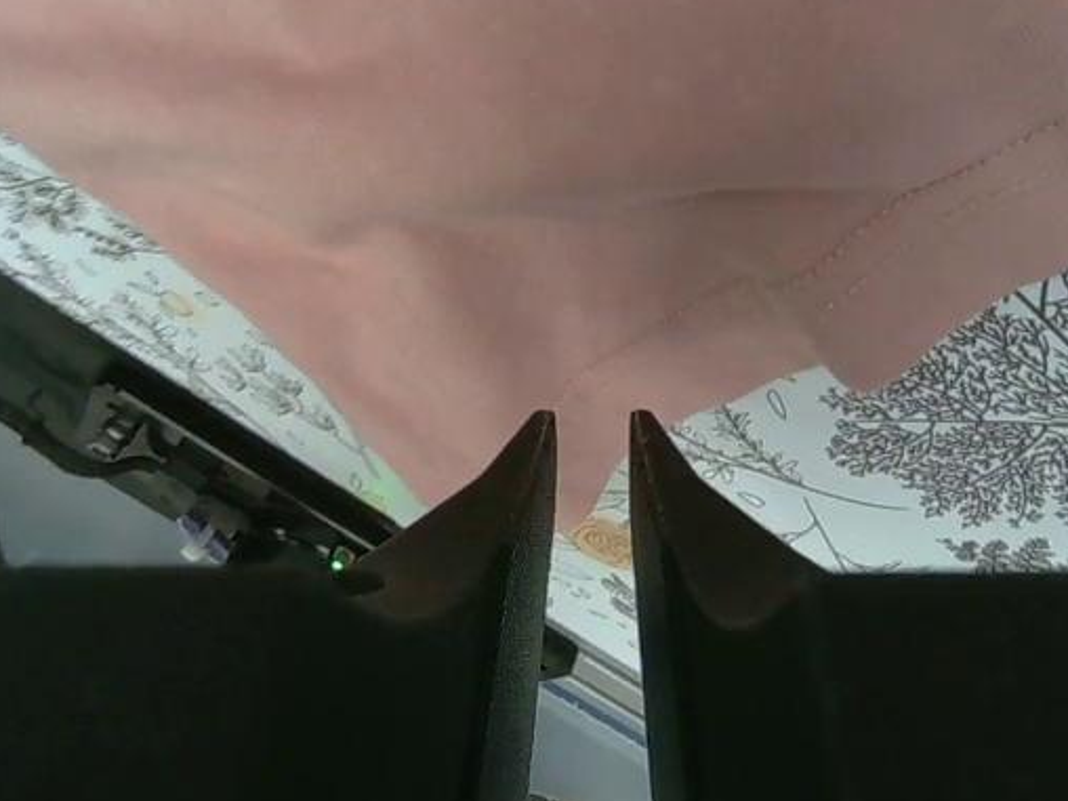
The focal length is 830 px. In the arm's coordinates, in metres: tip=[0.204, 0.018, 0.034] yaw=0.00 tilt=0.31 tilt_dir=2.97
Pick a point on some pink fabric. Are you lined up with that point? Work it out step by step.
Pink fabric: at (585, 112)
Going straight down, the gripper lands at: (632, 322)
Error right in the image ≈ -0.008 m
Error up in the image ≈ 0.049 m
Image right, in the arm's axes = (cos(yaw), sin(yaw)) = (cos(0.00), sin(0.00)) = (1.000, 0.000)
Image up, in the arm's axes = (-sin(yaw), cos(yaw)) = (0.000, 1.000)
Move = error right · image right + error up · image up = -0.008 · (1.000, 0.000) + 0.049 · (0.000, 1.000) = (-0.008, 0.049) m
New position = tip + move = (0.204, 0.018) + (-0.008, 0.049) = (0.196, 0.067) m
Length of the move = √((-0.008)² + 0.049²) = 0.050 m
Lined up (within 0.02 m)? 0.050 ≥ 0.02, so no
